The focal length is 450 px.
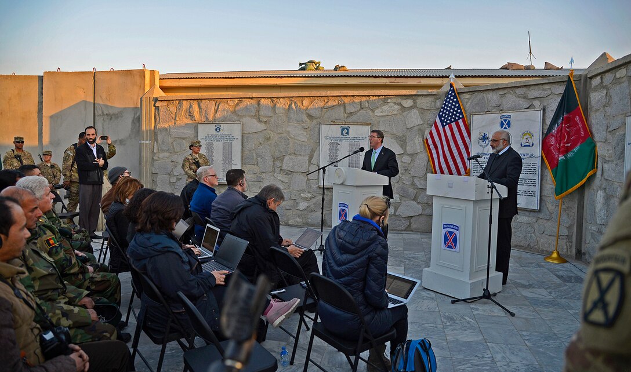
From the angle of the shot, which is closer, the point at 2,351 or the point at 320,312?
the point at 2,351

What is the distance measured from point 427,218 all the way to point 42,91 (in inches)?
338

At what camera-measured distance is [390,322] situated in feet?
9.29

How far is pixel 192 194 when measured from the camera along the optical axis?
5.97 metres

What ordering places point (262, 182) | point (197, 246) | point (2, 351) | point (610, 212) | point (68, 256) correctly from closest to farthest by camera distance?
point (2, 351), point (68, 256), point (197, 246), point (610, 212), point (262, 182)

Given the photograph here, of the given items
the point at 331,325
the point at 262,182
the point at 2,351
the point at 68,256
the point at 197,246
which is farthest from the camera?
the point at 262,182

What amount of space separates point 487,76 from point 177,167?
690 cm

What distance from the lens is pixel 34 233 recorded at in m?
2.97

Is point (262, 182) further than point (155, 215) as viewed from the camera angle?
Yes

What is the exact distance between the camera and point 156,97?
9.39m

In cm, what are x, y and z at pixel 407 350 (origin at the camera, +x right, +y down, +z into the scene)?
(54, 97, 263)

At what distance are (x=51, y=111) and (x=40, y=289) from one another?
842 cm

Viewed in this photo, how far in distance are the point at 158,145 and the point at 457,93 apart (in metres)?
6.09

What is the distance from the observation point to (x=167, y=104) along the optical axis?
9.38 metres

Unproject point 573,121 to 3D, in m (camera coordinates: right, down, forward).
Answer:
(3.65, -0.91, 6.30)

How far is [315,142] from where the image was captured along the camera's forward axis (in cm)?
878

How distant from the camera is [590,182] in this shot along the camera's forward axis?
6195 mm

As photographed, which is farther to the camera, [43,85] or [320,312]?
[43,85]

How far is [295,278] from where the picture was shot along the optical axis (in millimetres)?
4211

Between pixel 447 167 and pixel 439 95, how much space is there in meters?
1.39

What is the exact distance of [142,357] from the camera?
2957mm

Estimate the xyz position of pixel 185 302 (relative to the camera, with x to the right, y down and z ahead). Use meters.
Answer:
(-0.66, 0.60, 2.28)

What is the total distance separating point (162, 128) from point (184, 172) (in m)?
1.04
